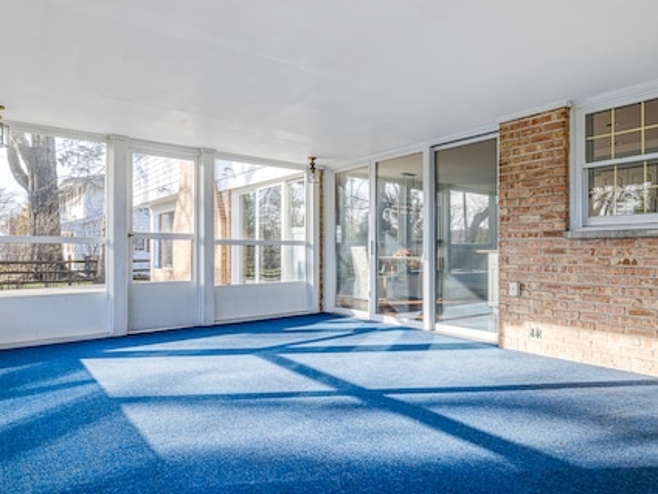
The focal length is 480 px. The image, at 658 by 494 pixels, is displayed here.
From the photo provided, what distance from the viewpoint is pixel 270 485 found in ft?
7.39

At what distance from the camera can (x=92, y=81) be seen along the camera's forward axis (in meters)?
4.31

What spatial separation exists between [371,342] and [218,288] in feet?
8.83

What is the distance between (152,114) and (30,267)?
7.45 ft

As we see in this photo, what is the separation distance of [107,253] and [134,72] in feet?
9.21

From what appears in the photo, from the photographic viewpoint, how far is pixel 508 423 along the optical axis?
292 cm

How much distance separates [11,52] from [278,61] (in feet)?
6.32

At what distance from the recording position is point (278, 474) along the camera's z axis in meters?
2.36

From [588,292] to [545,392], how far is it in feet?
4.41

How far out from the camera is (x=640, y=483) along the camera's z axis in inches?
84.2

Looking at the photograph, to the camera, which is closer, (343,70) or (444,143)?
(343,70)

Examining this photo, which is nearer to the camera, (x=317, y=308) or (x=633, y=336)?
(x=633, y=336)

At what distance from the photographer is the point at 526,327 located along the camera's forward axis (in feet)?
16.0

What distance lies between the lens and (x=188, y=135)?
6.18 m

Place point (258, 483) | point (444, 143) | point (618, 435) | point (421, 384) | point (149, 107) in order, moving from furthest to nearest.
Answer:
point (444, 143) → point (149, 107) → point (421, 384) → point (618, 435) → point (258, 483)

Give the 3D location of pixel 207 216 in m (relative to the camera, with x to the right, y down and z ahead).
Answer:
(-1.67, -0.42, 6.91)

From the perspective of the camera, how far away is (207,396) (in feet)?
11.8

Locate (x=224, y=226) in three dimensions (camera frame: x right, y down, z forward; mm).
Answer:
(-1513, -305, 7252)

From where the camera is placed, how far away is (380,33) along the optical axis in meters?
3.24

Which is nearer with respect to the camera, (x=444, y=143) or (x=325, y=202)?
(x=444, y=143)

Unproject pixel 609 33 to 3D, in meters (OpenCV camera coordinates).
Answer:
(1.90, -1.44, 3.14)

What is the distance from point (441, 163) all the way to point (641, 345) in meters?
3.17

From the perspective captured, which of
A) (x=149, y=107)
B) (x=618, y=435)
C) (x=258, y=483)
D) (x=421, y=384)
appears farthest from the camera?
(x=149, y=107)
